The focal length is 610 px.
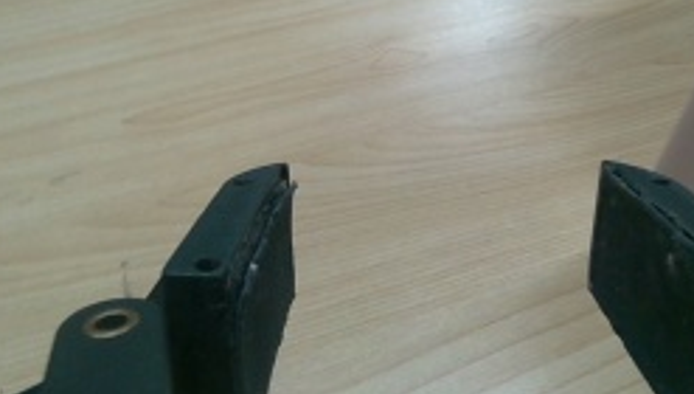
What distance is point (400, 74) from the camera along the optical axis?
1.032ft

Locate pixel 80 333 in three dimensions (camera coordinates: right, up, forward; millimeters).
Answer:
(-28, -15, 67)

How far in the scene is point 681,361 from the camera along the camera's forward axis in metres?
0.08

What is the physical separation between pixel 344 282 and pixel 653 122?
0.18m

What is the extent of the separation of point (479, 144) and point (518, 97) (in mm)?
42

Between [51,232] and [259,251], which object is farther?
[51,232]

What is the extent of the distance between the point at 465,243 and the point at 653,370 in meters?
0.17

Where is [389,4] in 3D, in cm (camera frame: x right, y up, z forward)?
(2.5, 11.3, 35.4)

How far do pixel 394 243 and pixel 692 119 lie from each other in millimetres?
118

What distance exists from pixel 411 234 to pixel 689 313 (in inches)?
7.04

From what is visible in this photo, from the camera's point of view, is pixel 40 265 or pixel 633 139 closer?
pixel 40 265

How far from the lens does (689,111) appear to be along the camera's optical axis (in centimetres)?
19.4

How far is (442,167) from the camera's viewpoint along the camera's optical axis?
0.901ft

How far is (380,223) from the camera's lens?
256mm

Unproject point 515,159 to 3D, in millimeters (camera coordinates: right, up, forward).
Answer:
(78, 18, 277)

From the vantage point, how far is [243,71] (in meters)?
0.32

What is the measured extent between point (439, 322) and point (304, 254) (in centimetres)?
6.0

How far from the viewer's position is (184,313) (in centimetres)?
7.3

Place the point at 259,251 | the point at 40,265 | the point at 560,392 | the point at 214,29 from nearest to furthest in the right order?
the point at 259,251 < the point at 560,392 < the point at 40,265 < the point at 214,29

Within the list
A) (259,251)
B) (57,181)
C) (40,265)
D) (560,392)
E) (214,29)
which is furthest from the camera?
(214,29)

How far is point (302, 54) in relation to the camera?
12.81 inches

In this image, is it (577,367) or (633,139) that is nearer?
(577,367)

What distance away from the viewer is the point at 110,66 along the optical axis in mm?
321
